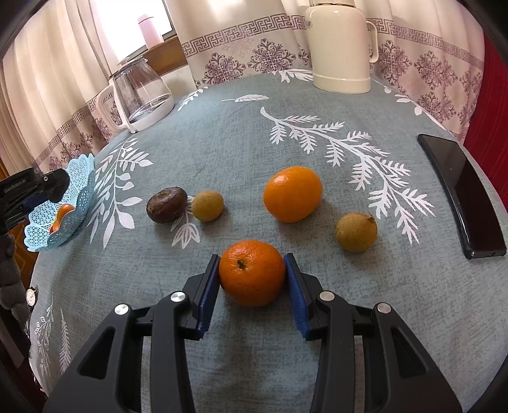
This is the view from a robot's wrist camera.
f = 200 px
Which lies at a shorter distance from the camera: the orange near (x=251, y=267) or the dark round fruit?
orange
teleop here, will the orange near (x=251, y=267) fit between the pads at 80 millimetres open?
yes
